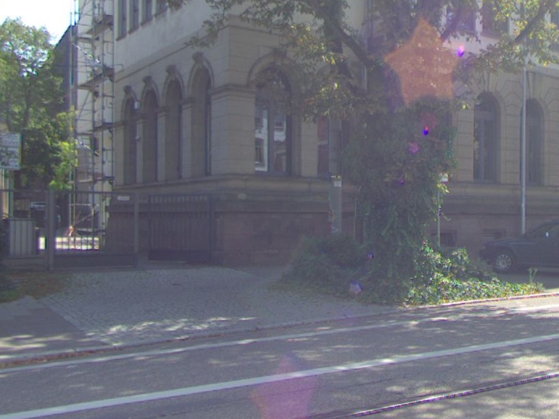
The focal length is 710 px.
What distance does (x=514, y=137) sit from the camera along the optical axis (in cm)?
2391

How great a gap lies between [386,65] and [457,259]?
4.06 meters

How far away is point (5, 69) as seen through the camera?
61713 mm

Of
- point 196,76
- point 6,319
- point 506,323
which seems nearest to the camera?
point 506,323

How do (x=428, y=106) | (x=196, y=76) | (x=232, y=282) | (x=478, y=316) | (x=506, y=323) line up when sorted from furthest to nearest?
(x=196, y=76) > (x=232, y=282) > (x=428, y=106) > (x=478, y=316) > (x=506, y=323)

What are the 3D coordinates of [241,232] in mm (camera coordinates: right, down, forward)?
(-934, 591, 19420)

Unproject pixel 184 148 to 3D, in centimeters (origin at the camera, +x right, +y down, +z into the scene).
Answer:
(-272, -172, 2184)

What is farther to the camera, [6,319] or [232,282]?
[232,282]

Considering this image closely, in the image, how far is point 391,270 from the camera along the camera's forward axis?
535 inches

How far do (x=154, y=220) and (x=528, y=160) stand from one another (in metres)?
13.2

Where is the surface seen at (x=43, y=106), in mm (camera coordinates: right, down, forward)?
(-19865, -8540, 65258)

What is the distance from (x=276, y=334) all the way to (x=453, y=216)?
14.1m

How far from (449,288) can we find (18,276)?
872cm

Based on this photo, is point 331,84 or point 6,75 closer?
point 331,84

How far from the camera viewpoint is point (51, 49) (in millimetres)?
65379

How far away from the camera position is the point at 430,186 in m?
14.0

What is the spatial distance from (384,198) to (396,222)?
1.72 feet

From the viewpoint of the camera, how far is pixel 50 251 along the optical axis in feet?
58.2

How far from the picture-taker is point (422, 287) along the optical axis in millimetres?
13096

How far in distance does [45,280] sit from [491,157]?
594 inches

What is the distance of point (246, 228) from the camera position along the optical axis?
64.0 feet

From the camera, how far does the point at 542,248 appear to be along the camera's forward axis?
59.2ft

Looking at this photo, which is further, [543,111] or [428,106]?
[543,111]
